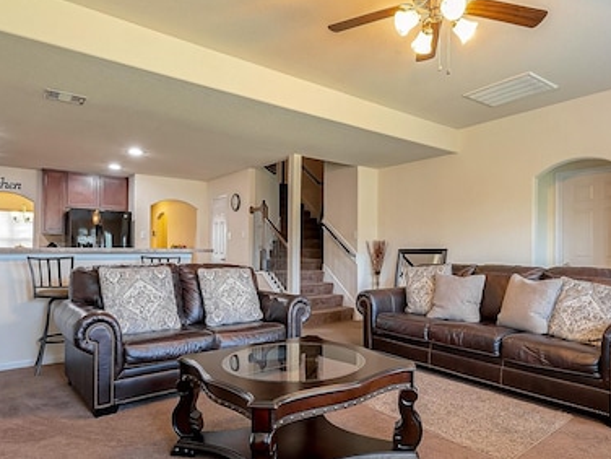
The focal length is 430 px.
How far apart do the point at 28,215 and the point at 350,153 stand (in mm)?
7582

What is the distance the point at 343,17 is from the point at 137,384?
110 inches

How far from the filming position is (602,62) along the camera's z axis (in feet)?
11.3

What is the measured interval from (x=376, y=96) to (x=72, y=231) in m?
5.92

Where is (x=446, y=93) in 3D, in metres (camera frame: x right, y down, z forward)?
(1.39, -1.32, 4.22)

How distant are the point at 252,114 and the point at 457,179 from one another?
2794mm

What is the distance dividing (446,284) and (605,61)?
88.7 inches

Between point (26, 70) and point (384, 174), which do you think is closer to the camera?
point (26, 70)

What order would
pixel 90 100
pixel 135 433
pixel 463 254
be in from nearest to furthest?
pixel 135 433 < pixel 90 100 < pixel 463 254

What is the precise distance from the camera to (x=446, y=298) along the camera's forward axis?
3.90 meters

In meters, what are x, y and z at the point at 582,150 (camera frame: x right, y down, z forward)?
(2.81, -0.79, 4.24)

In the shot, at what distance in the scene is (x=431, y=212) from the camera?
580 cm

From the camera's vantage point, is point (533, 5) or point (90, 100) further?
point (90, 100)

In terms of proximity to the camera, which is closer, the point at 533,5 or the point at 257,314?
the point at 533,5

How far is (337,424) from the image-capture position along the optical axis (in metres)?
2.61

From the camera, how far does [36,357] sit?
163 inches

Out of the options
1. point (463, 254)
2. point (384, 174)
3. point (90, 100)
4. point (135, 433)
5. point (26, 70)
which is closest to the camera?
point (135, 433)

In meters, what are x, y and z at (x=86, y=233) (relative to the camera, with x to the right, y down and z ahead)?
(-3.75, 0.09, 7.79)

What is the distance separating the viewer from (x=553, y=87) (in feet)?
13.0

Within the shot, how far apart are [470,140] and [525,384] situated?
10.7 ft

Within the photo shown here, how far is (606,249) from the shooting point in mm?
4436

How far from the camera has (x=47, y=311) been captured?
4112mm

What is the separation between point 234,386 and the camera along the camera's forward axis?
1846 mm
